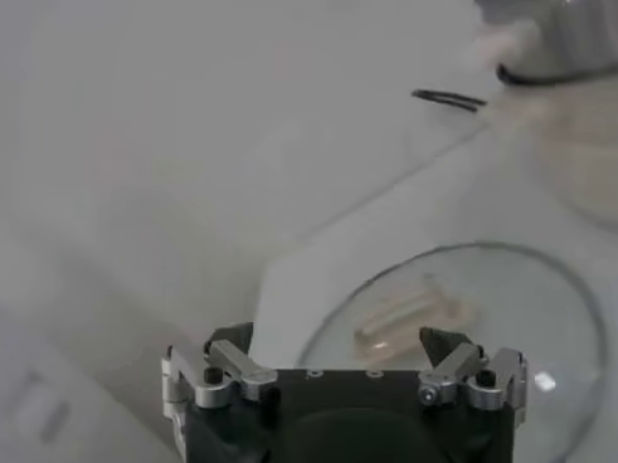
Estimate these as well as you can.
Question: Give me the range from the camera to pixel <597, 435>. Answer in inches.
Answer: I'd say 10in.

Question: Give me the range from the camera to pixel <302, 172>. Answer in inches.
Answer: I'd say 26in.

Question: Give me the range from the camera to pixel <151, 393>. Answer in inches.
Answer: I'd say 33in.

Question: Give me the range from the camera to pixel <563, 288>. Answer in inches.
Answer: I'd say 13in.

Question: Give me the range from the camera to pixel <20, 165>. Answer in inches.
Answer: I'd say 25in.

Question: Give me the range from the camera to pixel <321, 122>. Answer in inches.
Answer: I'd say 25in.

